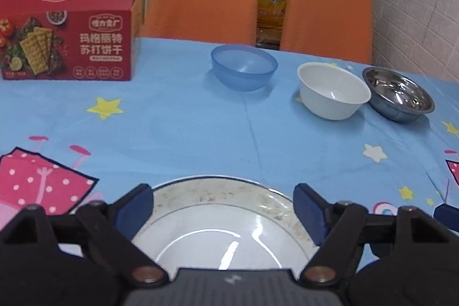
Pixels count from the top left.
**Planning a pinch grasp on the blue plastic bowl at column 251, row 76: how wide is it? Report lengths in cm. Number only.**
9.6

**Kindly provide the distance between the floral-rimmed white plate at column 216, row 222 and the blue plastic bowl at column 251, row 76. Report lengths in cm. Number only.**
22.3

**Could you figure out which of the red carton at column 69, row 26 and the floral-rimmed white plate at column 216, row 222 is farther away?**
red carton

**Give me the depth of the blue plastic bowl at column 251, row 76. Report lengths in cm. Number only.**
39.4

